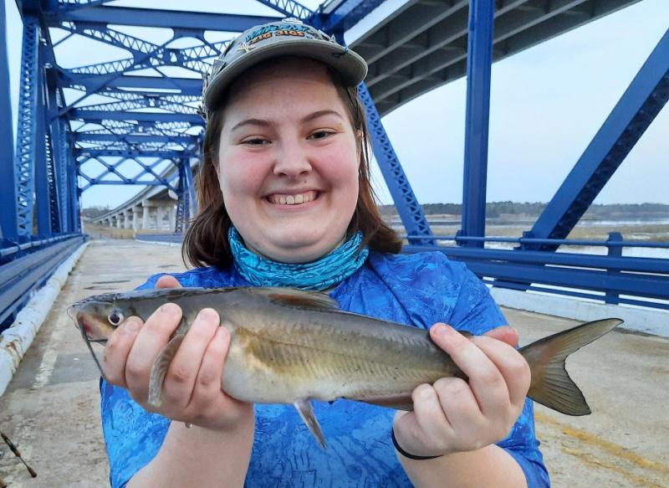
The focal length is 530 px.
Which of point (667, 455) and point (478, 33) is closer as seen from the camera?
point (667, 455)

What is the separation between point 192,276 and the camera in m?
2.06

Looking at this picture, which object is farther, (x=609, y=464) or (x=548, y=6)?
(x=548, y=6)

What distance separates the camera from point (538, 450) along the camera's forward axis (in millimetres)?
1645

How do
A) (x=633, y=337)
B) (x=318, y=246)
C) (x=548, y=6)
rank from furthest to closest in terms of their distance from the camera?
(x=548, y=6) > (x=633, y=337) > (x=318, y=246)

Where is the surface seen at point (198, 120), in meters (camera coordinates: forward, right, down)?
(28.73, -7.43, -6.72)

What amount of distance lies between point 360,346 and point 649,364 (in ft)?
14.1

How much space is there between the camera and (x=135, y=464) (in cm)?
151

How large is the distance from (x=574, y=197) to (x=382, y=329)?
20.8ft

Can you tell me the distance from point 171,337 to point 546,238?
279 inches

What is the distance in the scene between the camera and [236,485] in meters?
1.46

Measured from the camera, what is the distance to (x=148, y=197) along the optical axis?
228 ft

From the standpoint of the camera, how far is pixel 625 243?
638cm

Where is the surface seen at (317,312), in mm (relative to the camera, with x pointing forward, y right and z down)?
(1679, -55, 219)

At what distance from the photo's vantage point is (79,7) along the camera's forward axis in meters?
13.9

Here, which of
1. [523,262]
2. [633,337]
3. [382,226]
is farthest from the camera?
[523,262]

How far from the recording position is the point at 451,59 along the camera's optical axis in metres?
13.9

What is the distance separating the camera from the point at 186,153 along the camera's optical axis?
42.8 m

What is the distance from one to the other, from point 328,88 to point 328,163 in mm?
293

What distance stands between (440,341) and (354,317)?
1.12 feet

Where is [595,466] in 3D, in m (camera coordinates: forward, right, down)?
(3.00, 1.49, 1.27)

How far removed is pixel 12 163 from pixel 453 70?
11.5 meters
